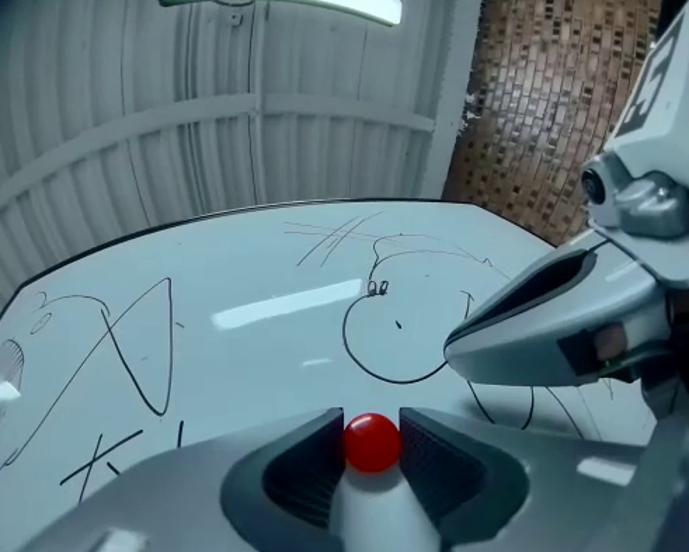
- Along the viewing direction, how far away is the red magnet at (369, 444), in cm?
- 8.5 cm.
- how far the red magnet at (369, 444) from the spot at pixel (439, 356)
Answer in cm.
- 8.2 cm.
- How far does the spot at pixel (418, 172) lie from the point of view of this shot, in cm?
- 185.3 cm.
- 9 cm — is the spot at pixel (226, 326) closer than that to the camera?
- No.
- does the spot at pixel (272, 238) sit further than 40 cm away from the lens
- No.
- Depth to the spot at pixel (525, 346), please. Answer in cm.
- 6.1 cm.
